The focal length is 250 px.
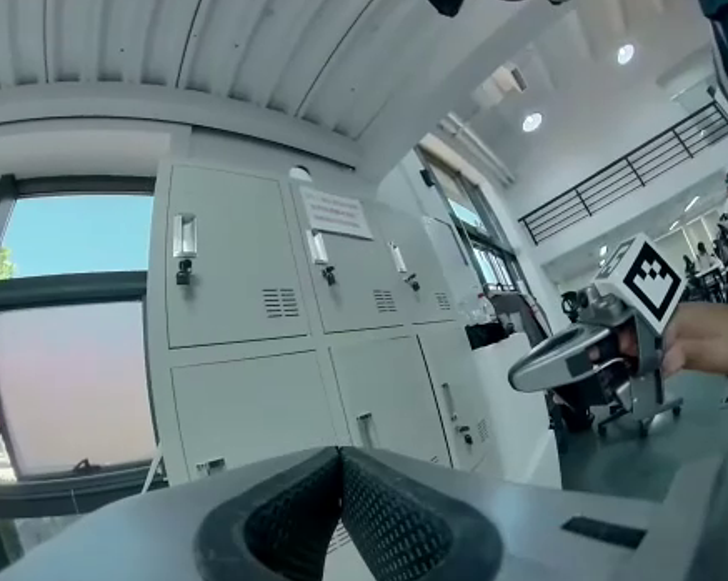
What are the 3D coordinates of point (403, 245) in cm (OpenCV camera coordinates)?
(13.8, -15.7, 87.5)

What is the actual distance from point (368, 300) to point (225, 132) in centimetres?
142.4

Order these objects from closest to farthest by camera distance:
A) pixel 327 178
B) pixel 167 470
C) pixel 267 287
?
pixel 167 470 < pixel 267 287 < pixel 327 178

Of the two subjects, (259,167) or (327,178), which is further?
(327,178)

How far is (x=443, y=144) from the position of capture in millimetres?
4637

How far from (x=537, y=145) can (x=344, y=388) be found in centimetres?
779.7

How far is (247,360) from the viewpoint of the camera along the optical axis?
1.281 ft

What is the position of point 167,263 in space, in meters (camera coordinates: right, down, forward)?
(-0.346, -0.058, 0.373)

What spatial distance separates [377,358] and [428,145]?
513.9cm

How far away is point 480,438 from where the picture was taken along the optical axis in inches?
27.70

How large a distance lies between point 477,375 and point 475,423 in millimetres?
178

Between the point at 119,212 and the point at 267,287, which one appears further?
the point at 119,212

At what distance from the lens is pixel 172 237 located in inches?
15.65

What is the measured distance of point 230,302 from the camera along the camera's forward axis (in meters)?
0.419

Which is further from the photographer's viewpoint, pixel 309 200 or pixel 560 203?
pixel 560 203

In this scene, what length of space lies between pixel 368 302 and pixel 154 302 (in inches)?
18.53

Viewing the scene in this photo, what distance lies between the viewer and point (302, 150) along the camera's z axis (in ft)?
5.267

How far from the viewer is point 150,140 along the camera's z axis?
957mm

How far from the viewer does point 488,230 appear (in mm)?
4911

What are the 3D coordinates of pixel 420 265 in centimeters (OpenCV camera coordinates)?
(19.9, -8.9, 88.7)

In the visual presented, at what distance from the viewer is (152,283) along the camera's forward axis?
1.123ft

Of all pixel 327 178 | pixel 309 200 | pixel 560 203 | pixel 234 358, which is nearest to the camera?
pixel 234 358

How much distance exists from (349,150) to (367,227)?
4.184ft
